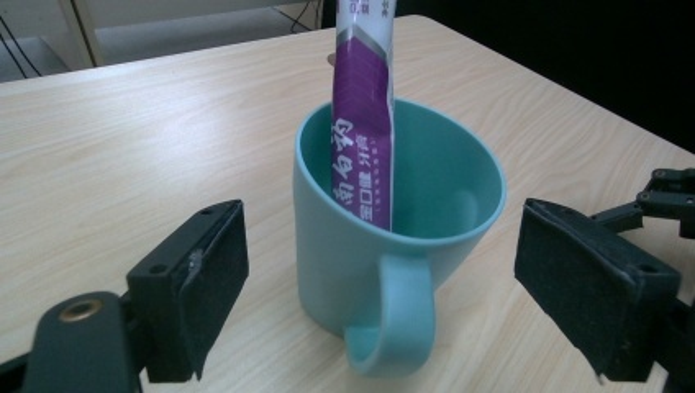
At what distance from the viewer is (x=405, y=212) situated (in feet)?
0.674

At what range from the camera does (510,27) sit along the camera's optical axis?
668 mm

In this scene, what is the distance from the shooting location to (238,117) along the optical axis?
0.306 metres

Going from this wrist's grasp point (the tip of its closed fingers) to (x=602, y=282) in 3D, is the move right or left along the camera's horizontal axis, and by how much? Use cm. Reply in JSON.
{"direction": "right", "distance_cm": 3.9}

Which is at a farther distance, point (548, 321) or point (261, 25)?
point (261, 25)

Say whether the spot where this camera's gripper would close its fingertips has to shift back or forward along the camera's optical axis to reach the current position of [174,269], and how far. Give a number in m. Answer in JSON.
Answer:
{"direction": "back", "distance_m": 0.049}

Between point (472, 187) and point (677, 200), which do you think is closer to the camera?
point (472, 187)

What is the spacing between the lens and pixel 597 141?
1.304 ft

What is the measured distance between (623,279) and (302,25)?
2224 mm

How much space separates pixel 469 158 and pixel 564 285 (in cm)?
9.6

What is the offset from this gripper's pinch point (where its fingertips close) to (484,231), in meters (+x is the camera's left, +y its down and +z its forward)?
(-0.039, 0.005, 0.013)

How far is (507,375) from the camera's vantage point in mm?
193

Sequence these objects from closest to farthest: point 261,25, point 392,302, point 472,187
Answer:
point 392,302, point 472,187, point 261,25

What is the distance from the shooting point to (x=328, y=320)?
0.180 meters

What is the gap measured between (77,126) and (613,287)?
324 millimetres

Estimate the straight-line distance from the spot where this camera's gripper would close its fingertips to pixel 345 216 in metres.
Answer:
0.011

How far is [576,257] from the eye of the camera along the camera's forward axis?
0.243ft

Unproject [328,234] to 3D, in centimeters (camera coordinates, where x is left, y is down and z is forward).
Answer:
(0.7, 1.4, 12.7)

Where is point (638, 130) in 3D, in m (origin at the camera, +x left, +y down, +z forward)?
(-0.363, -0.084, 0.441)

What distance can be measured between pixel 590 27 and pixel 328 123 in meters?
0.659

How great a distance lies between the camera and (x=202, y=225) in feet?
0.265

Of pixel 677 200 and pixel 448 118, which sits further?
pixel 677 200

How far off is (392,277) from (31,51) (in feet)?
6.036

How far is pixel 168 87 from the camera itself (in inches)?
12.43

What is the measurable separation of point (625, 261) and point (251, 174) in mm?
233

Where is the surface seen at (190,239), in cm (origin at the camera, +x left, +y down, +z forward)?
(3.3, 0.9, 7.4)

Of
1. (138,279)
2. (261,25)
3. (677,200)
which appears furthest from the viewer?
(261,25)
